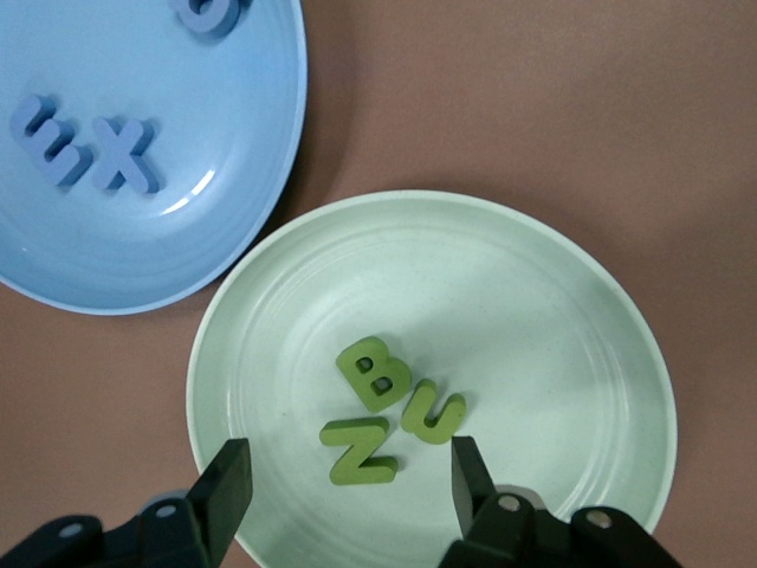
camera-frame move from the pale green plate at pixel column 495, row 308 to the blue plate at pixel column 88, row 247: 0.19 m to the left, 0.03 m up and 0.03 m forward
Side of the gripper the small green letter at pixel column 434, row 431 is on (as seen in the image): right
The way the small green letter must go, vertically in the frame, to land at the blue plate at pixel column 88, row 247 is up.
